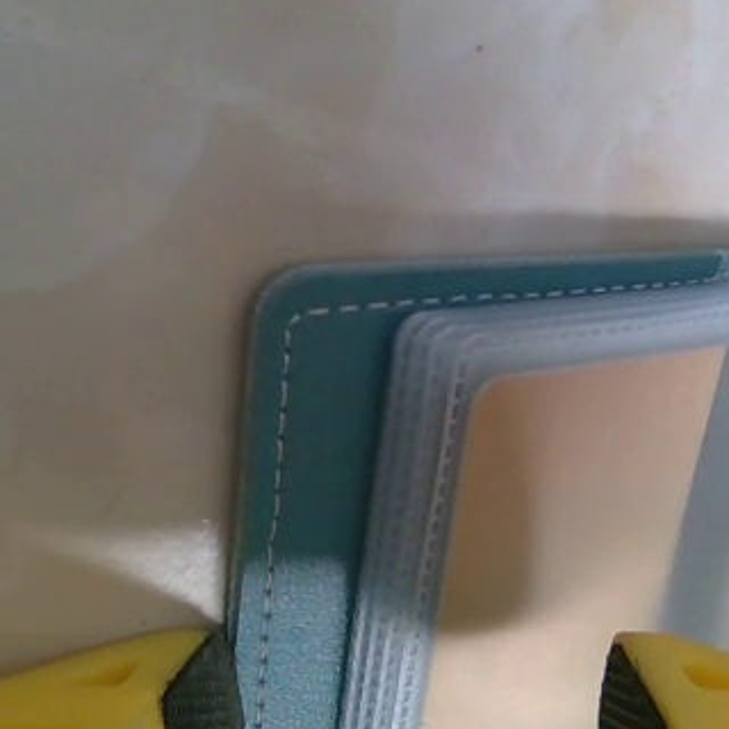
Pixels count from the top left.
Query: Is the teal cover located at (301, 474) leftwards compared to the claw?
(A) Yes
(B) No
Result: (A)
